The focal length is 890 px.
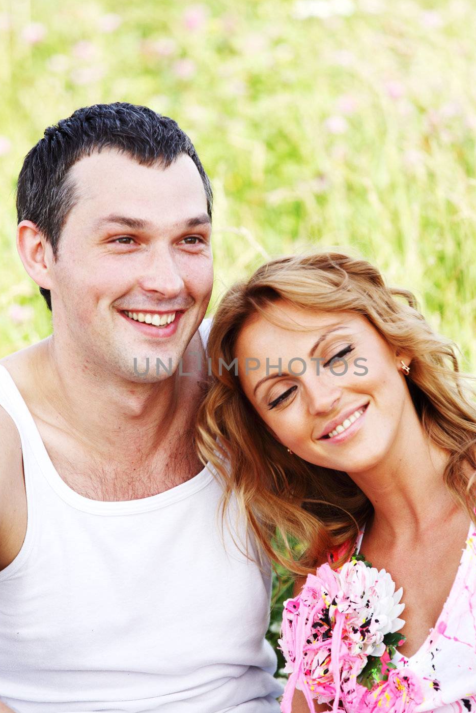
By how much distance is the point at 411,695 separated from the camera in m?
2.23

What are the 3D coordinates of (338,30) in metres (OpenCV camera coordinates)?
(0.59, -1.91, 5.22)

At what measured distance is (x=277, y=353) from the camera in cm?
244

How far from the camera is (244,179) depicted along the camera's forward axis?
487cm

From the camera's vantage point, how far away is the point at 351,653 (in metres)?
2.33

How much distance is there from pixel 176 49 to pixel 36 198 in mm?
3614

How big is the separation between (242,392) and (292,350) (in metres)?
0.36

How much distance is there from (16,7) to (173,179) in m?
4.54

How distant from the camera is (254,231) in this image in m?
4.46

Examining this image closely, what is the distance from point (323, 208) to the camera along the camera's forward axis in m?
4.45

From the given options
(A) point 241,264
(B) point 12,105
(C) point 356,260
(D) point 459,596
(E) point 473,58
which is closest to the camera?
(D) point 459,596

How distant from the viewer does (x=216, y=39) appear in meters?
5.83

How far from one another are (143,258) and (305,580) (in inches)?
41.7

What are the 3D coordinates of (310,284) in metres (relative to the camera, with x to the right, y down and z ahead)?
(0.20, -0.20, 2.48)

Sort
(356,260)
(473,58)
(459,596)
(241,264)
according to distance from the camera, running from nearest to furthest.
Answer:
(459,596) → (356,260) → (241,264) → (473,58)

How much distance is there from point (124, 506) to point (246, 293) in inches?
27.4

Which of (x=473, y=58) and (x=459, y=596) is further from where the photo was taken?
(x=473, y=58)

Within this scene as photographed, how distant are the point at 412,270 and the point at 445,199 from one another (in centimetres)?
49

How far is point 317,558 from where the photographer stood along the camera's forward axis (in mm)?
2674

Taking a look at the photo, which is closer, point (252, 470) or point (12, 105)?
point (252, 470)

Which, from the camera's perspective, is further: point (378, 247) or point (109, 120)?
point (378, 247)

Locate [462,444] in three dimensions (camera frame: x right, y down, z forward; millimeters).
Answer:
(621, 244, 2459)

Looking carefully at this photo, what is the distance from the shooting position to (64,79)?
5.66 m
